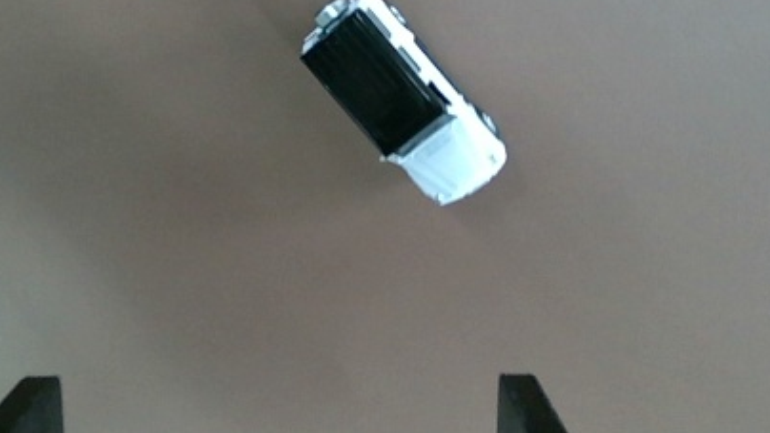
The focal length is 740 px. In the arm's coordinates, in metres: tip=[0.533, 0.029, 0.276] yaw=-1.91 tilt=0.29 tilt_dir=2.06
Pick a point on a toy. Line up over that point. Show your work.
Toy: at (405, 96)
Going straight down, the gripper lands at: (394, 101)
Gap right in the image: about 0.006 m
Gap up in the image: about 0.002 m
Image right, in the arm's axes = (cos(yaw), sin(yaw)) = (cos(-1.91), sin(-1.91)) = (-0.333, -0.943)
Image up, in the arm's axes = (-sin(yaw), cos(yaw)) = (0.943, -0.333)
Move = gap right * image right + gap up * image up = 0.006 * (-0.333, -0.943) + 0.002 * (0.943, -0.333) = (0.000, -0.006) m
Goal = tip + move = (0.533, 0.029) + (0.000, -0.006) = (0.533, 0.023) m
Distance to move = sqrt(0.000^2 + (-0.006)^2) = 0.006 m
Lined up before moving (within 0.02 m)? 0.006 < 0.02, so yes
